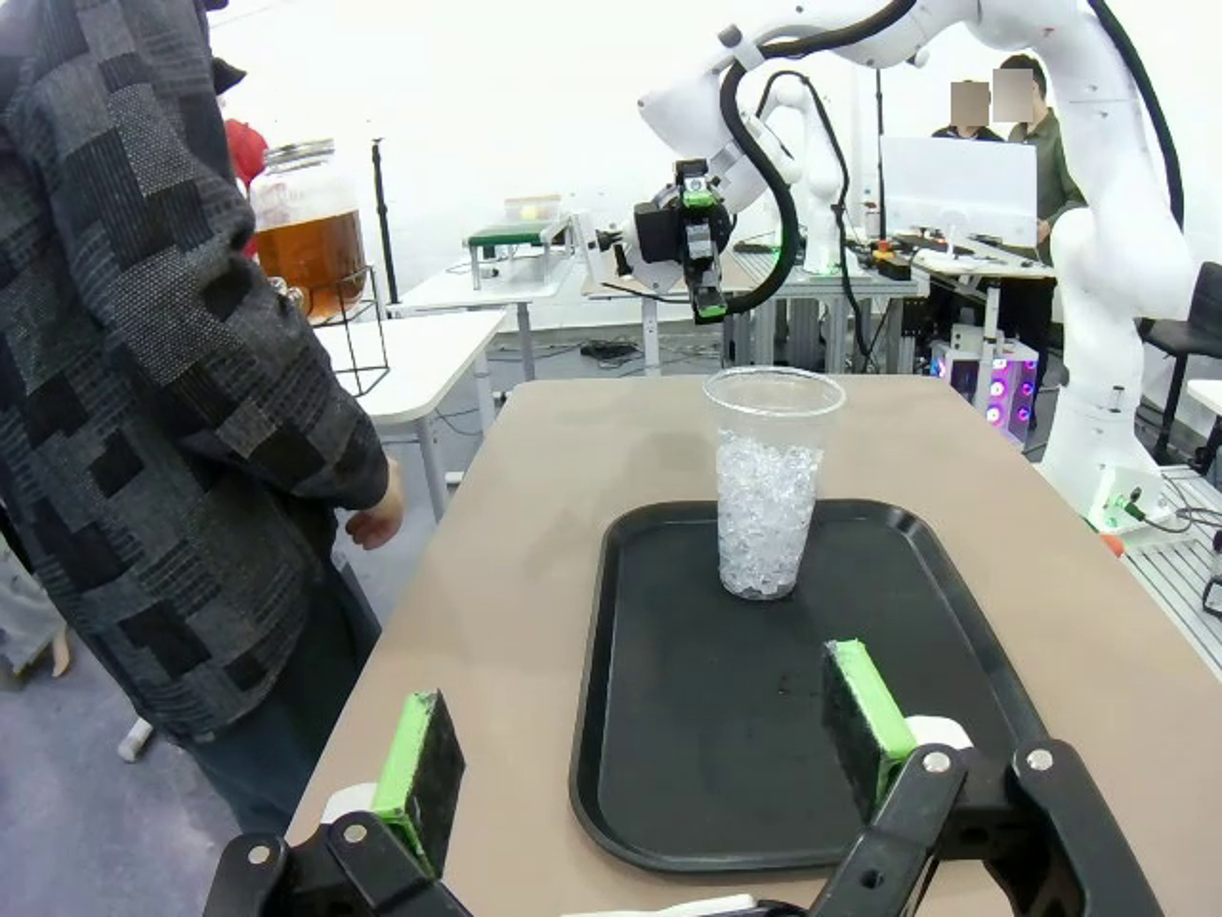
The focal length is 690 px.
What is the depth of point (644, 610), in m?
0.474
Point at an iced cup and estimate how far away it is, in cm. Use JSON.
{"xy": [768, 482], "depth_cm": 42.3}
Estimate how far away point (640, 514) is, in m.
0.568
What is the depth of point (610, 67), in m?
3.024
